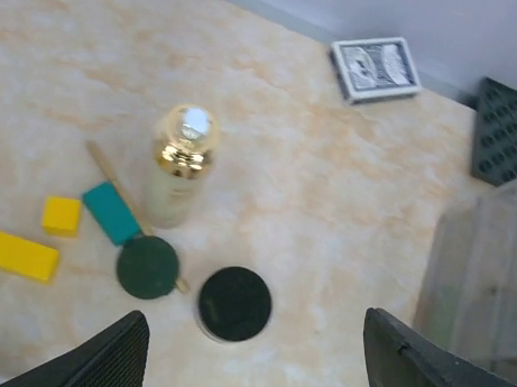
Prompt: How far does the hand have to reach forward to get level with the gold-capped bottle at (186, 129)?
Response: Only counting the approach direction, the gold-capped bottle at (186, 129) is forward of the fingertip plane by 16.0 centimeters.

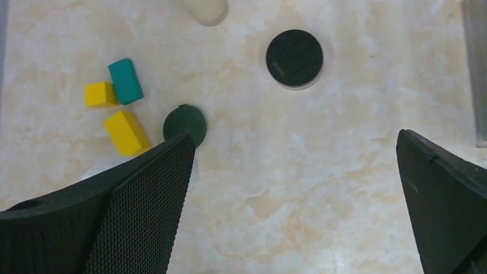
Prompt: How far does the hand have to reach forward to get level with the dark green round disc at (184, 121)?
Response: Only counting the approach direction, the dark green round disc at (184, 121) is forward of the fingertip plane by 14.9 centimeters.

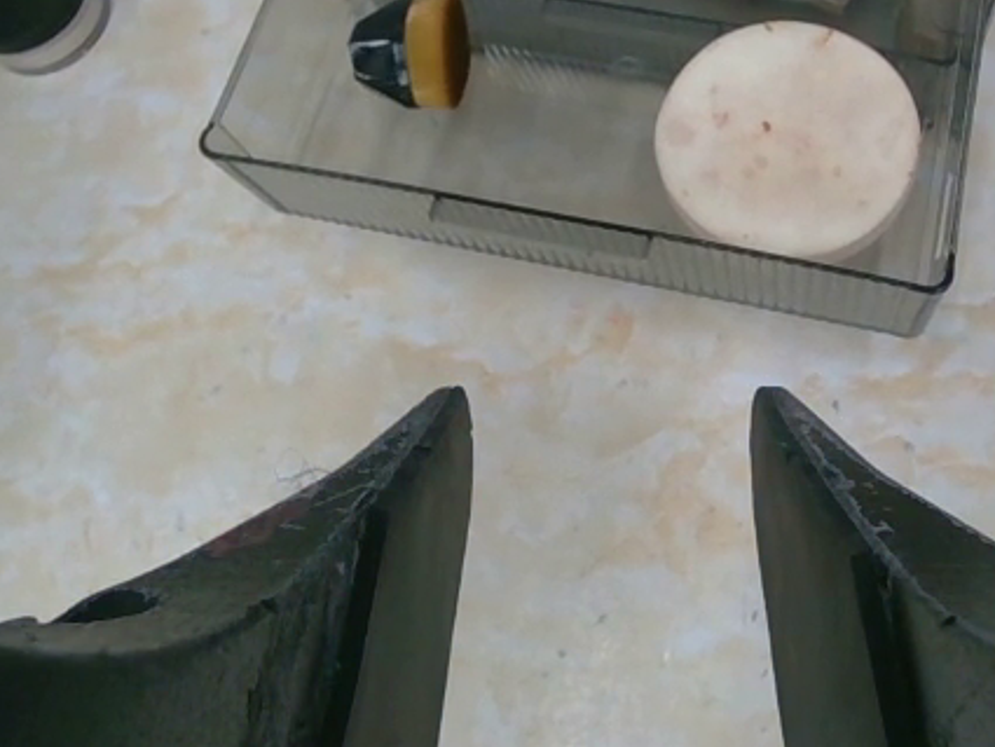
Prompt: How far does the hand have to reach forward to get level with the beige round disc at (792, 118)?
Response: Only counting the approach direction, the beige round disc at (792, 118) is forward of the fingertip plane by 17.8 centimeters.

